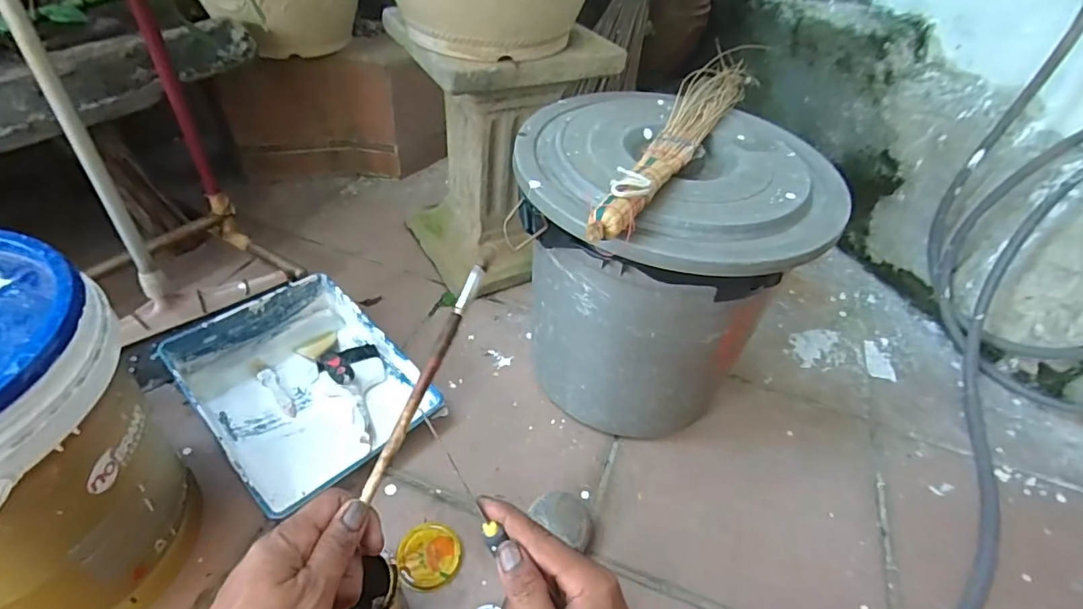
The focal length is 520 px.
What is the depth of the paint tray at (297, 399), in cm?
83.3
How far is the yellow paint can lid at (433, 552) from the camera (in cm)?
68.3
